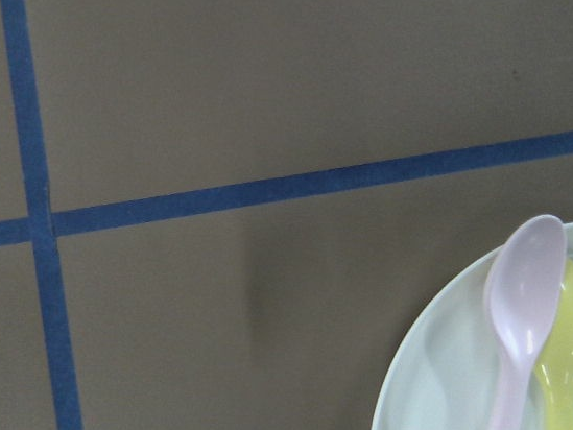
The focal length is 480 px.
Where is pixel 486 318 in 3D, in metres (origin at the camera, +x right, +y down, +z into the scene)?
(0.079, 0.041, 0.194)

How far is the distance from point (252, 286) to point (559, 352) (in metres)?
0.127

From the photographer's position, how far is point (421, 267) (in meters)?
0.208

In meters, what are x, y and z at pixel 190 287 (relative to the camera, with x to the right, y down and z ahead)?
(-0.040, 0.030, 0.199)

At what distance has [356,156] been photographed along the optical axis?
0.208 metres

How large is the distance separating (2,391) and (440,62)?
0.750 feet

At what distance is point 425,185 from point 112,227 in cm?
13.3

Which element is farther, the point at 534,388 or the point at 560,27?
the point at 560,27

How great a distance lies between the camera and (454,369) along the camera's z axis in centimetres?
19.7

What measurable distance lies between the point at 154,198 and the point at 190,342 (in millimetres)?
61

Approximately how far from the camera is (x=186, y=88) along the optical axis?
202 mm

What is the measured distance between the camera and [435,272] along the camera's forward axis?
0.209m

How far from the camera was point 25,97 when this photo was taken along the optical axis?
0.643ft

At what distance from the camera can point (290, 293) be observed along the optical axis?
0.203 meters

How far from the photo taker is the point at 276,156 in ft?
0.671

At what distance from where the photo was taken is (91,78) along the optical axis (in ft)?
0.653

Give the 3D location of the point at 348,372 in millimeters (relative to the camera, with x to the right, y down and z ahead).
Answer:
(26, 66, 203)

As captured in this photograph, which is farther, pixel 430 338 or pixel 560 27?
pixel 560 27

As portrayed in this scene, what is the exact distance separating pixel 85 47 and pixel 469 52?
164 mm

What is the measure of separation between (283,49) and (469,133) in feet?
0.287
